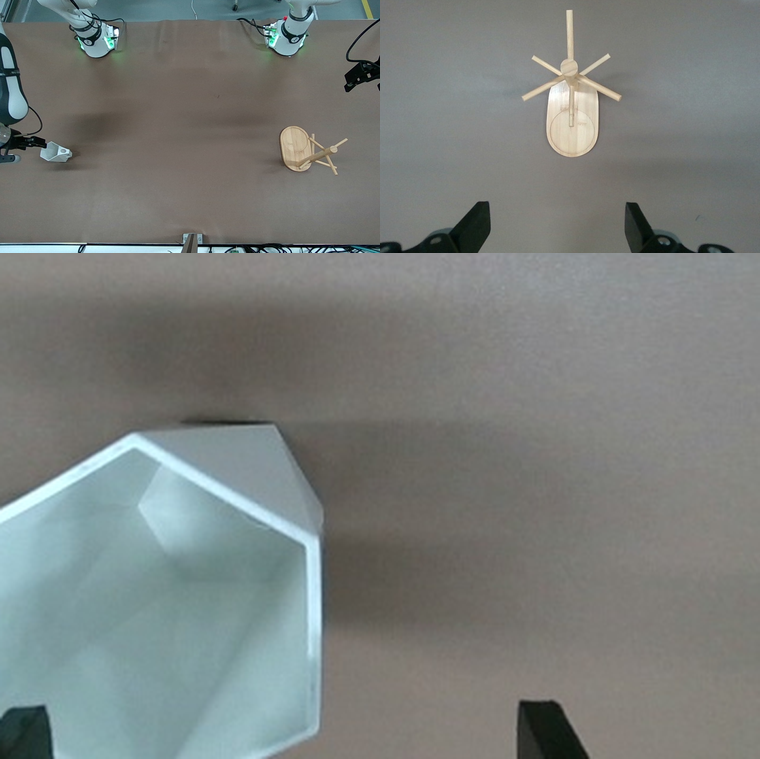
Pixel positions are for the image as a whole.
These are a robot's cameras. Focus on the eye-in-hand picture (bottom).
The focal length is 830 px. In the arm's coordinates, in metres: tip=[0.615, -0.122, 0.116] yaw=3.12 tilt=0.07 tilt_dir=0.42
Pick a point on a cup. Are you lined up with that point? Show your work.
Cup: pixel (154, 622)
Going straight down, the gripper lands at: (297, 670)
Offset right in the picture ≈ -0.049 m
Offset up in the picture ≈ -0.012 m (as if seen from straight overhead; perspective puts the point's pixel above the landing spot)
Picture right, in the arm's axes = (cos(yaw), sin(yaw)) = (cos(3.12), sin(3.12)) = (-1.000, 0.022)
Picture up, in the arm's axes = (-sin(yaw), cos(yaw)) = (-0.022, -1.000)
Move = offset right * picture right + offset up * picture up = -0.049 * (-1.000, 0.022) + (-0.012) * (-0.022, -1.000) = (0.049, 0.011) m
Target = tip + move = (0.615, -0.122) + (0.049, 0.011) = (0.664, -0.111) m
Length of the move = sqrt(0.049^2 + 0.011^2) = 0.050 m
Lined up (within 0.02 m)? 0.050 >= 0.02, so no
